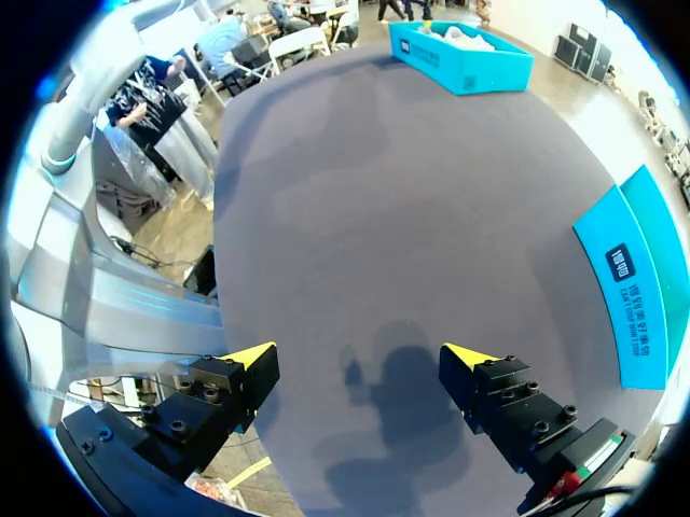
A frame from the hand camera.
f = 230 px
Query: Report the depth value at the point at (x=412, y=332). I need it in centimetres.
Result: 28.3 centimetres, roughly.
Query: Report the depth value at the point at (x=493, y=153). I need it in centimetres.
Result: 34.6 centimetres, roughly.
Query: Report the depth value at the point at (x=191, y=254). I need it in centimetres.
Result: 142.5 centimetres, roughly.
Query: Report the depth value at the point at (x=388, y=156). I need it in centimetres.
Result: 37.9 centimetres, roughly.
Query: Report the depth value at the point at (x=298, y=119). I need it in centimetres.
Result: 47.3 centimetres, roughly.
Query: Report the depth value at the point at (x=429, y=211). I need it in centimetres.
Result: 33.1 centimetres, roughly.
